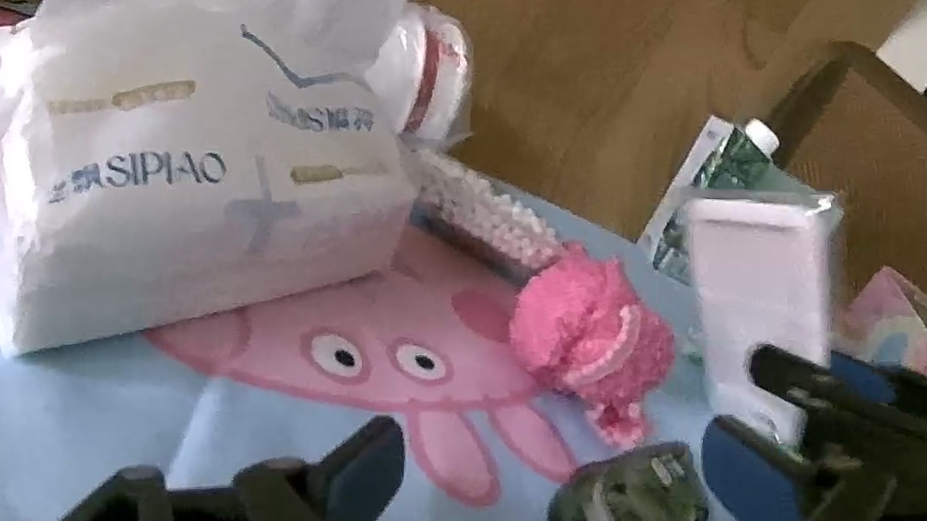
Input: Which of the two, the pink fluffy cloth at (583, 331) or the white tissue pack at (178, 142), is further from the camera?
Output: That's the pink fluffy cloth.
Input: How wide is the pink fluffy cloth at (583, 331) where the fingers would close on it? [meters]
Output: About 0.058 m across.
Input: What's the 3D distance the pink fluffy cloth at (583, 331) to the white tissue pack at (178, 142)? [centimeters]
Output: I get 14.3 cm.
